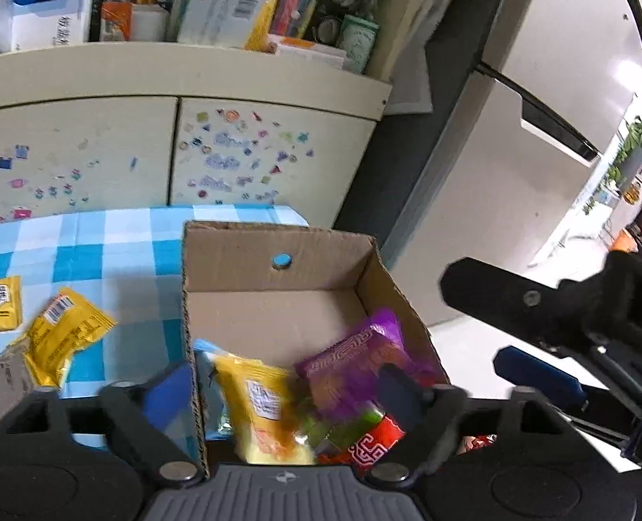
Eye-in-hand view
Please determine how far apart the yellow pack at (x=265, y=411) and the checked tabletop at (x=55, y=252) are.
Answer:
~0.283 m
Camera-to-open box at (x=286, y=310) range?
Answer:
~0.338 m
Give the 3D distance separating the surface at (x=346, y=4) and the surface at (x=506, y=166).
Answer:
~0.329 m
Tell me if the surface at (x=522, y=191) is nearer to the camera than 0.4 m.
Answer:
nope
Can you see whether the checked tabletop at (x=55, y=252) or the yellow pack at (x=265, y=411) is farther from the camera?
Answer:
the checked tabletop
Please identify which of the surface at (x=562, y=85) and the surface at (x=204, y=245) is nearest the camera.
Answer:
the surface at (x=204, y=245)
Depth order question: does the surface at (x=506, y=166) come after the surface at (x=480, y=92) going away from the camera?
Answer:
yep
